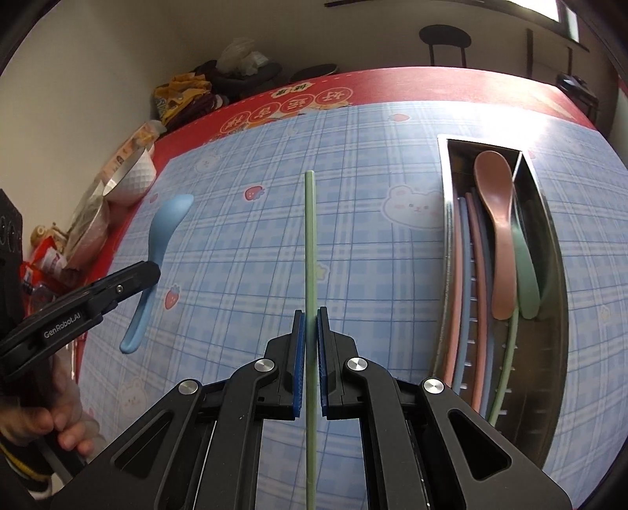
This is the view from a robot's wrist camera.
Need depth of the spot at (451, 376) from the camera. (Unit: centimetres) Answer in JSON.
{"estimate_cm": 12.3}
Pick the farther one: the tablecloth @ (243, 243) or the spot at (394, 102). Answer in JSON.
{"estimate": "spot at (394, 102)"}
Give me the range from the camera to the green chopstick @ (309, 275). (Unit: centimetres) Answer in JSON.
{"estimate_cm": 13.2}
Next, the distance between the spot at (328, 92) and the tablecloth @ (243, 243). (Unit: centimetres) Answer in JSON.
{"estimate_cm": 35.4}
